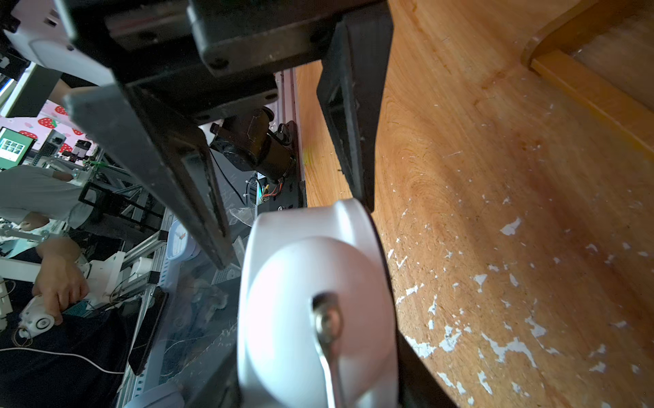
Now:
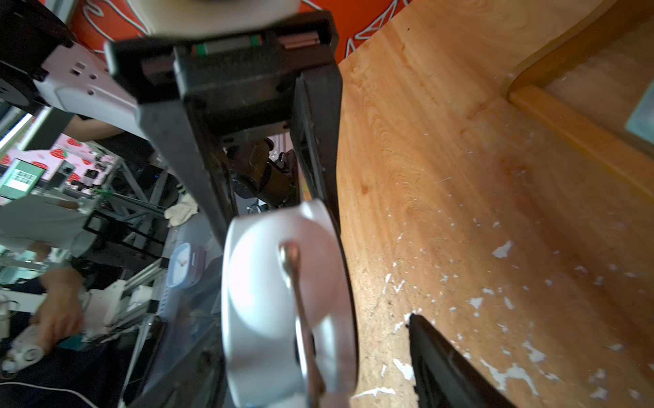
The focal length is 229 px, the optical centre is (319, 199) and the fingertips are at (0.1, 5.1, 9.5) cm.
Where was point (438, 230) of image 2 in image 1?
[445, 206]
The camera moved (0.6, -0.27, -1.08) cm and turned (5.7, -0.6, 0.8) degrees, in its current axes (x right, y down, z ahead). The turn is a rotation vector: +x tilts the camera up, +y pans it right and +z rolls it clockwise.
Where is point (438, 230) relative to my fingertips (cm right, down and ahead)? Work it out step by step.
Same point in image 1: (445, 206)
Lens distortion: small
With the camera's turn undone = (445, 206) rotated by (-5.7, 0.6, -0.8) degrees = (449, 227)
Disparity in x = 449 - 438 = 11 px
Pixels from centre = 449 - 319 = 130 px
Depth = (focal length × move right - pixels from centre × move ahead) / disparity = (229 × 0.6 - 130 × (-1.08)) / 11 = (137.4 - (-140.4)) / 11 = 277.8 / 11 = 25.3 cm
Right of the camera ≈ 13.2 cm
Down from the camera ≈ 3.2 cm
Offset = (right, down, depth) - fingertips = (13.2, 3.2, 25.3) - (0.1, 5.1, 9.5) = (13.1, -1.9, 15.8) cm
Would the fingertips close on that exact spot? no
